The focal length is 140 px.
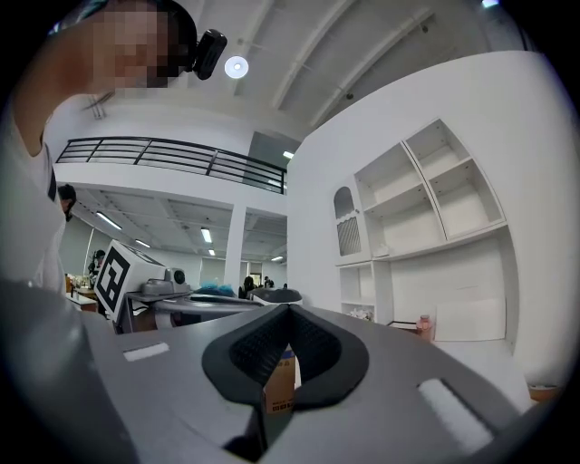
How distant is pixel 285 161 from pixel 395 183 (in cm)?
338.4

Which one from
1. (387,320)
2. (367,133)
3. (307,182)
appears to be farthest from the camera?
(307,182)

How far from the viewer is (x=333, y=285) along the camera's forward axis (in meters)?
1.259

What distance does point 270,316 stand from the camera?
8.7 cm

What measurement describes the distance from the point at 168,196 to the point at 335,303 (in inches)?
111.32

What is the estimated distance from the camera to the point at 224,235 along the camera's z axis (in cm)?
386.0

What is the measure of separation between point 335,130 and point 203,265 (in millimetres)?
6329

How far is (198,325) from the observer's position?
0.057 meters

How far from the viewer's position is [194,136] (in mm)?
2348

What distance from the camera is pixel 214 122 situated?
2674 millimetres

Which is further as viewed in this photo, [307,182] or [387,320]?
[307,182]

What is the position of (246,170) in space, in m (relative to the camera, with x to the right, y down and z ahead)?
(-0.895, -1.294, 2.636)

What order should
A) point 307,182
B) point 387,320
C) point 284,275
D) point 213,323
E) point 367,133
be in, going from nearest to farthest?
point 213,323 < point 387,320 < point 367,133 < point 307,182 < point 284,275

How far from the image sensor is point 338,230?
100.0 cm

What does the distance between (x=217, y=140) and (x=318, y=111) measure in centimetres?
315.5

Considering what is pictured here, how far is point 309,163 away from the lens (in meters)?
2.096

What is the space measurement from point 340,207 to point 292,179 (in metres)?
1.883

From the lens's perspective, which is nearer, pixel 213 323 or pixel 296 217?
pixel 213 323

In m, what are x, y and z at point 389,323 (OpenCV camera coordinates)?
(0.632, 0.575, 0.664)

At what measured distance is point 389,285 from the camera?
2.463 ft

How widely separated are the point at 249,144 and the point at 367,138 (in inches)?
115.45

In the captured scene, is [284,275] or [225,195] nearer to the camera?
[225,195]

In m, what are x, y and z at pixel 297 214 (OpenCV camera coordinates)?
(0.125, -0.301, 2.196)
